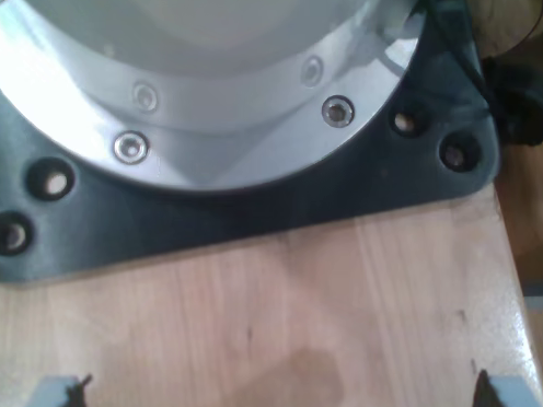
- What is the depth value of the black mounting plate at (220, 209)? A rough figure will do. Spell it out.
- one hundred seventy-nine millimetres
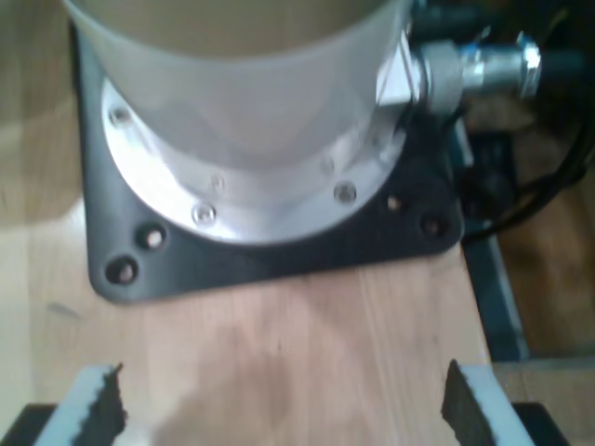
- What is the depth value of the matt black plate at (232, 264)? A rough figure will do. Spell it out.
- two hundred eighteen millimetres
